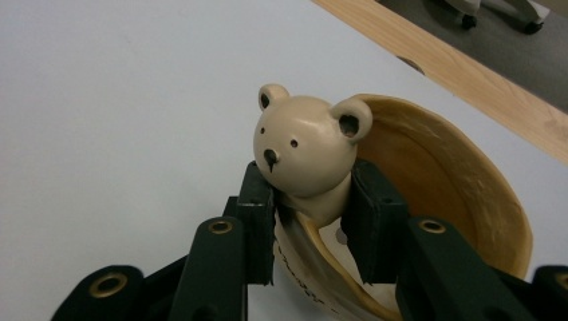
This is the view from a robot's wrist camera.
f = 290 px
Query: How far is the spot at pixel (x=121, y=83) from me, looking through this camera, in millimetres? A rough figure will do. Tell me briefly.
Result: Depth: 220 mm.
Query: Distance between the spot at pixel (x=496, y=32) and the spot at pixel (x=276, y=34) please
Measure in millimetres. A rough figure will do. Tell me briefly.
Result: Around 1645 mm, point to point.
Query: Camera distance of the spot at pixel (x=144, y=149), in millimetres? A rough figure will do. Tell me briefly.
Result: Around 194 mm.
